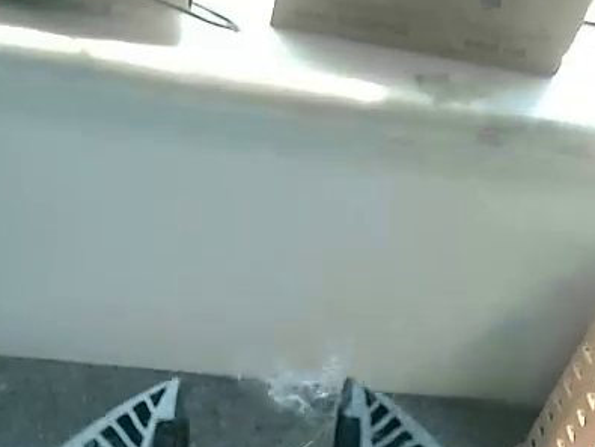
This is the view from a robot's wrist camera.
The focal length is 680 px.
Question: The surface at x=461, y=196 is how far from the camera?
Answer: about 47 cm

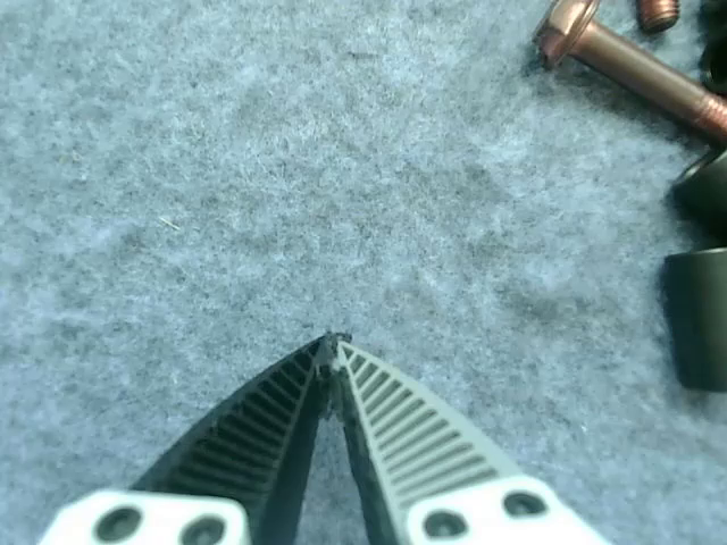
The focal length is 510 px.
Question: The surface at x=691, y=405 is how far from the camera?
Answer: about 13 cm

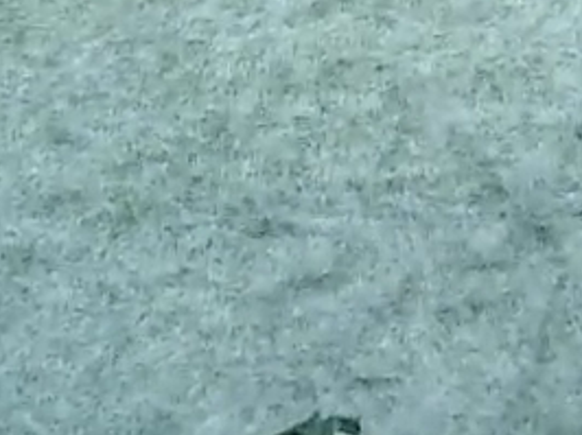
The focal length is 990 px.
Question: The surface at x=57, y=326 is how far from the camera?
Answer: about 21 cm

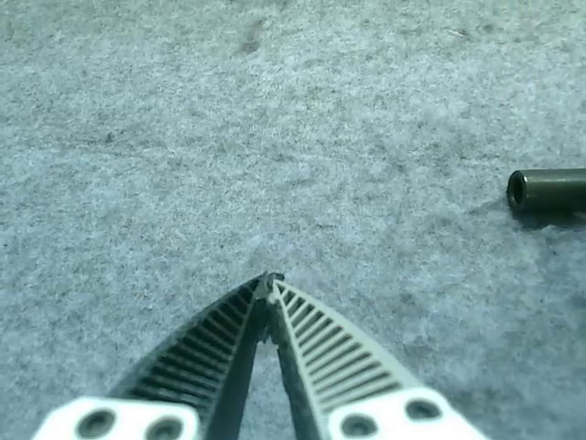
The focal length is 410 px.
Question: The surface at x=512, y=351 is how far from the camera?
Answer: about 16 cm

